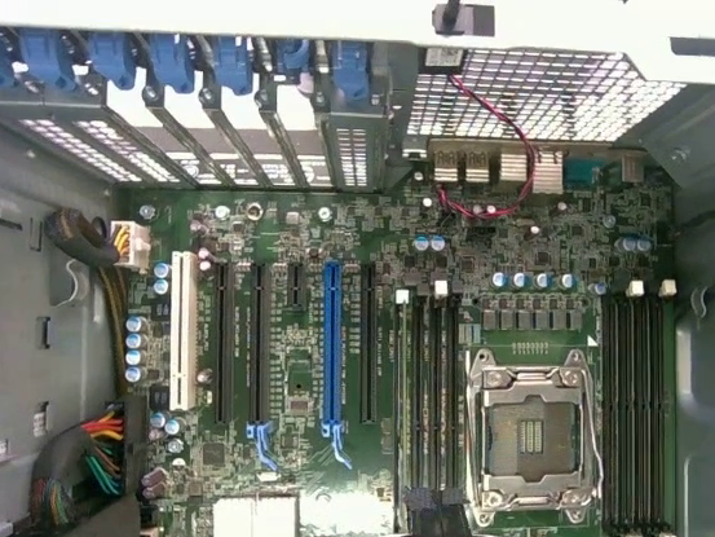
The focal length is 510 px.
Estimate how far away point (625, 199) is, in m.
0.312
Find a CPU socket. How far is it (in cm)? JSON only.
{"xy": [533, 458], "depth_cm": 30.0}
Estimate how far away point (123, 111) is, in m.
0.190
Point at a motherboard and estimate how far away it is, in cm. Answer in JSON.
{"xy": [343, 353], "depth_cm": 29.6}
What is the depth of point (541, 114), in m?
0.238
